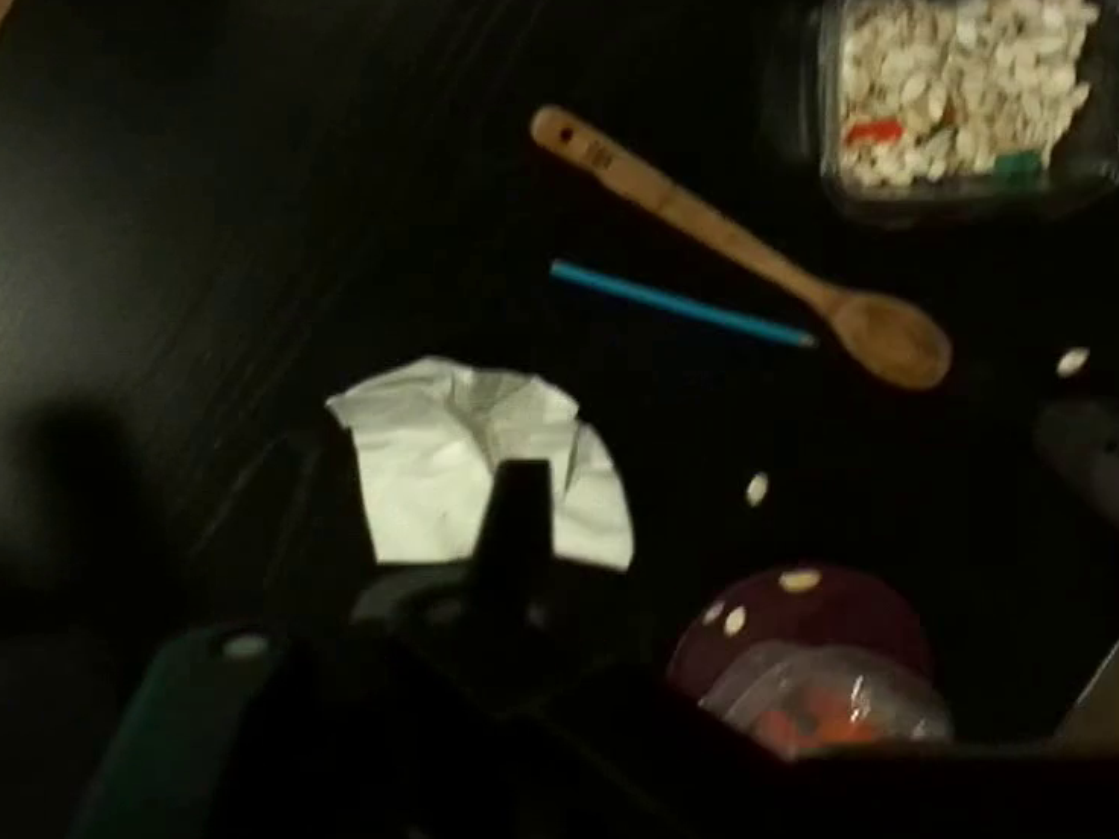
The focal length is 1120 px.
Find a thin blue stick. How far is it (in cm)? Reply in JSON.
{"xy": [683, 303], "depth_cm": 67.1}
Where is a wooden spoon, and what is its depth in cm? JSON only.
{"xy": [719, 236], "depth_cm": 66.3}
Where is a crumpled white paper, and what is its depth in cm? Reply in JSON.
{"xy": [421, 474], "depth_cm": 66.1}
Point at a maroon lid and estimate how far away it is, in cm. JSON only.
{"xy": [849, 616], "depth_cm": 73.0}
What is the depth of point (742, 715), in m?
0.663
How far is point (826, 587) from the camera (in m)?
0.730
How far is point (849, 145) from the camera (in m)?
0.642
